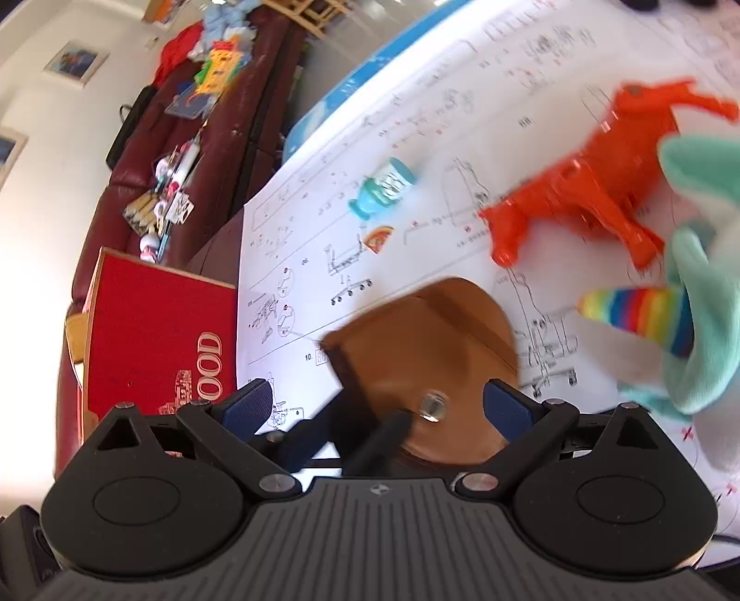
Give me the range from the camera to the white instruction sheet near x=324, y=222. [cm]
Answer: approximately 37.5 centimetres
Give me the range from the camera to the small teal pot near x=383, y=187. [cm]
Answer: approximately 28.1 centimetres
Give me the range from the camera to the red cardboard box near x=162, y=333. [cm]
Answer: approximately 37.8 centimetres
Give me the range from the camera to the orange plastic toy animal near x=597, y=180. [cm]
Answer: approximately 13.1 centimetres
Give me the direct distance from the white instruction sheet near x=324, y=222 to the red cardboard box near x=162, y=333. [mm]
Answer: approximately 253 millimetres
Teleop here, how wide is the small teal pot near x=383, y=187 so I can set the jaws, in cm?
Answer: approximately 3.3 centimetres
